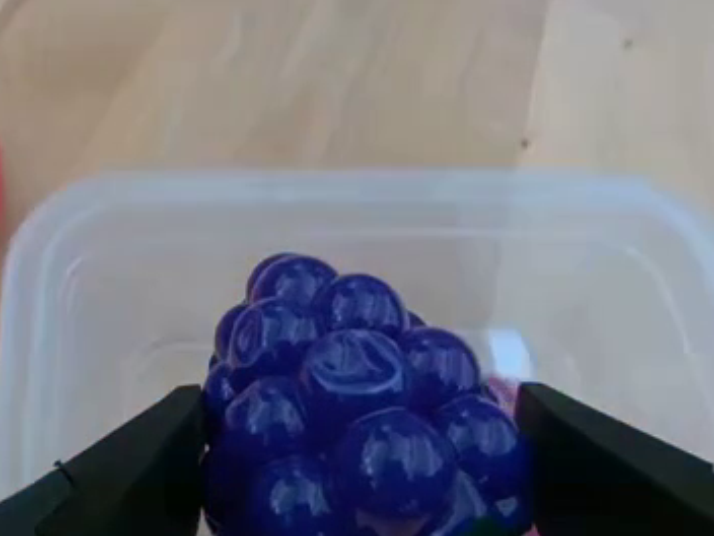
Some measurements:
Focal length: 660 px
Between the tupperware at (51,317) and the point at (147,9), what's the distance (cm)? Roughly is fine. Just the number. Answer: 15
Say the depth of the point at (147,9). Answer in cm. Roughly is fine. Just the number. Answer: 24
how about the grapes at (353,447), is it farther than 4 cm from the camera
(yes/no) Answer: Yes.
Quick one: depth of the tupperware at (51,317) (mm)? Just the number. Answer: 126
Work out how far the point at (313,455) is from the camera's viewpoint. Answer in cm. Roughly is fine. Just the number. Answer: 8
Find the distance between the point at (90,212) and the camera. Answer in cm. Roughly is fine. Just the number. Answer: 14
